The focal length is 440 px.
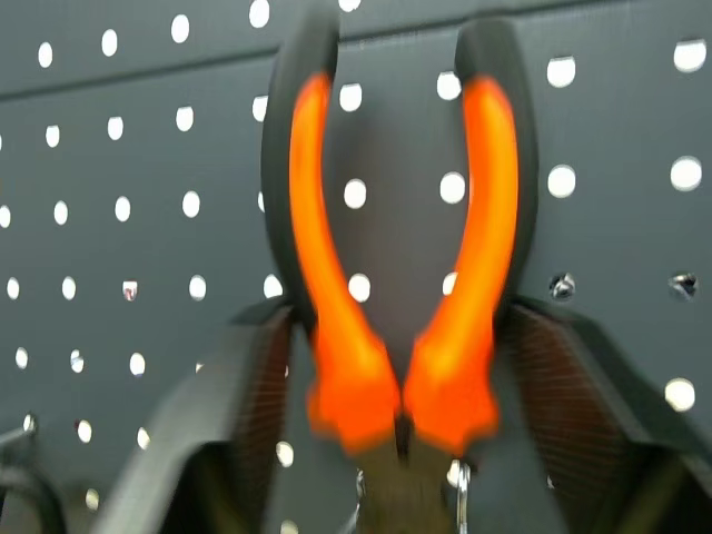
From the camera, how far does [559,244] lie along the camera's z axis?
0.335 ft

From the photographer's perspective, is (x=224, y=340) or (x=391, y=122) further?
(x=391, y=122)

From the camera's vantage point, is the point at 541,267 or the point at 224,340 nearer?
the point at 224,340

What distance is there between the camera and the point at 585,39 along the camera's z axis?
0.320ft

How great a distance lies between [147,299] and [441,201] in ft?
0.298

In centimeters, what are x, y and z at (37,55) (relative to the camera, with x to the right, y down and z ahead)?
(-10.0, -6.7, 13.7)

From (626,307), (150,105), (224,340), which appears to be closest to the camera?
(224,340)

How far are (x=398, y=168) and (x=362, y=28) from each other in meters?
0.037

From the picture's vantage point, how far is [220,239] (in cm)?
12.3

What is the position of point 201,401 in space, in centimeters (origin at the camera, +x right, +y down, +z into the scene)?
(-2.2, 1.9, 6.4)

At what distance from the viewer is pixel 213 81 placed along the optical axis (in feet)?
0.398

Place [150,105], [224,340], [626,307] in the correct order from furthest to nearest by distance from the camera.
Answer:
[150,105]
[626,307]
[224,340]

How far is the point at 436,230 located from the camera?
11.0 centimetres

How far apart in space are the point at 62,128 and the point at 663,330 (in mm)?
176

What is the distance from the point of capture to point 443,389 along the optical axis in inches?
3.19

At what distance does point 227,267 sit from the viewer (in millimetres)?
123

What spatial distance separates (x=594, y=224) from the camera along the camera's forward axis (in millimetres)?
100

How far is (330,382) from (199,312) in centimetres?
5.8

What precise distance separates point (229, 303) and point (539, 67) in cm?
9.8

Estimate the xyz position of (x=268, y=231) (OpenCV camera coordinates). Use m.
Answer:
(-0.016, -0.007, 0.086)

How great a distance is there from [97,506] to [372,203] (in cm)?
13.2

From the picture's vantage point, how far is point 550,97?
10.0 centimetres

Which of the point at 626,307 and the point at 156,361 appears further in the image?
the point at 156,361
